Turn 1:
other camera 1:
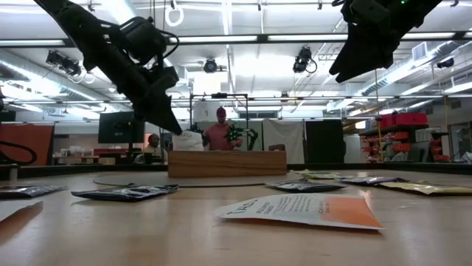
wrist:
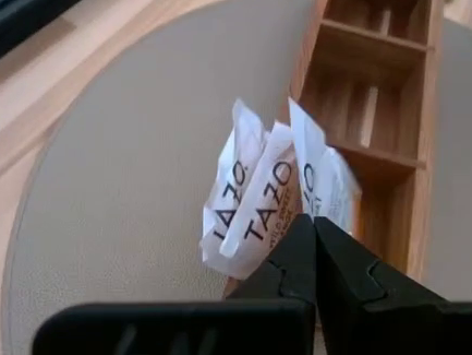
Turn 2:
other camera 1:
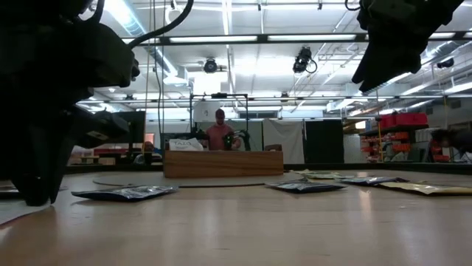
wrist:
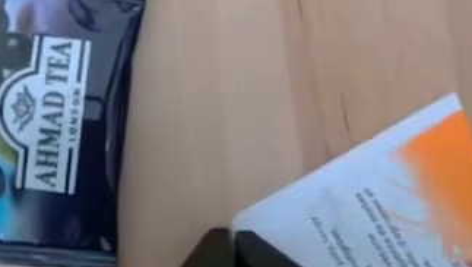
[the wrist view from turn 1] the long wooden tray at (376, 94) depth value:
22 cm.
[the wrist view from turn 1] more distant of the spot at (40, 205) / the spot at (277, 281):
The spot at (40, 205).
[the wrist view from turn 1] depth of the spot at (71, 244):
20 cm.
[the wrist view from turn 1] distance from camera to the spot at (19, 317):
18 cm.
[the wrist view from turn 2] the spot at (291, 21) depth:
10 cm.
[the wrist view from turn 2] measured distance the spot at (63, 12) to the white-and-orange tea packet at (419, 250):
9 cm.
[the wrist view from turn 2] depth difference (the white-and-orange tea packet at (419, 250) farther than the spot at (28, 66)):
2 cm.
